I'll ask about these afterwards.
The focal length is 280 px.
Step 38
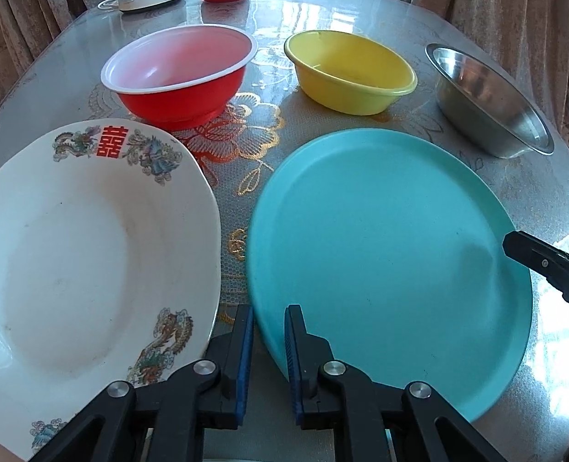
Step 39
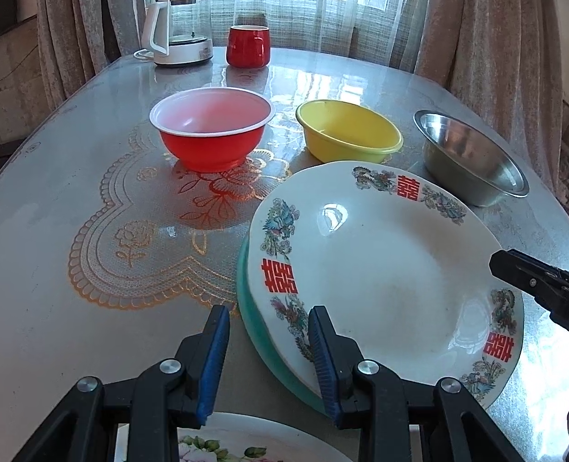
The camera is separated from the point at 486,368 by 118 mm.
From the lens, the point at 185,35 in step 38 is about 190 mm away.
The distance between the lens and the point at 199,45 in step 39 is 470 mm.
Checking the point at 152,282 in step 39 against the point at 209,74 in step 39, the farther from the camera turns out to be the point at 209,74 in step 39.
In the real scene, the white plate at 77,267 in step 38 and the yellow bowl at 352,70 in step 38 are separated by 288 mm, point to point.
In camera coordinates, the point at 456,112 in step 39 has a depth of 547 mm.
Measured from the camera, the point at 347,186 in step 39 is 214 mm away.
